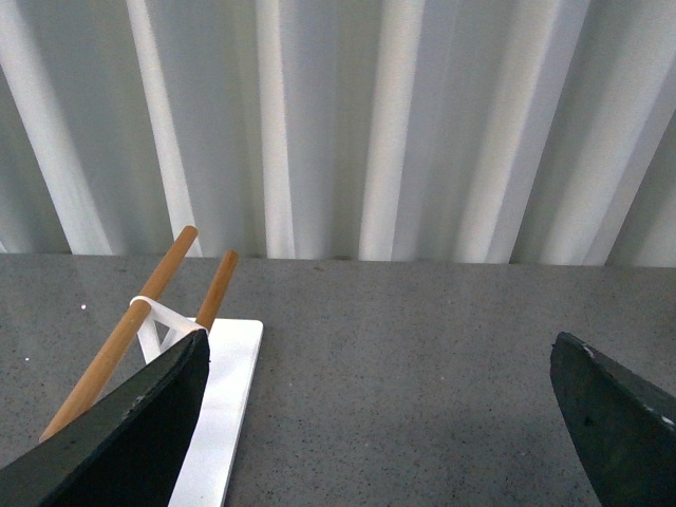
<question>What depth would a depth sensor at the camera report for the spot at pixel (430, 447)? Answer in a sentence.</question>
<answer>The spot at pixel (430, 447) is at a depth of 38.3 cm.</answer>
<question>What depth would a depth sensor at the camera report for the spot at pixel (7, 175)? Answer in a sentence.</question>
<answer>The spot at pixel (7, 175) is at a depth of 60.2 cm.</answer>
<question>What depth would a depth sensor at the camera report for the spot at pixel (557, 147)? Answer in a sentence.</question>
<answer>The spot at pixel (557, 147) is at a depth of 59.8 cm.</answer>
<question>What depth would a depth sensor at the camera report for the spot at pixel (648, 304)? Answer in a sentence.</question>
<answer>The spot at pixel (648, 304) is at a depth of 59.1 cm.</answer>
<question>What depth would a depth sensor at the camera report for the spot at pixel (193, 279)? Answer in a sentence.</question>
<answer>The spot at pixel (193, 279) is at a depth of 60.3 cm.</answer>
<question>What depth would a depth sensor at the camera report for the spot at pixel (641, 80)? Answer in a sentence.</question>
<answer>The spot at pixel (641, 80) is at a depth of 51.6 cm.</answer>
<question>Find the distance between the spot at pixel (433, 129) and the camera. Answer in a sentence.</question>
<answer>The depth of the spot at pixel (433, 129) is 56.0 cm.</answer>
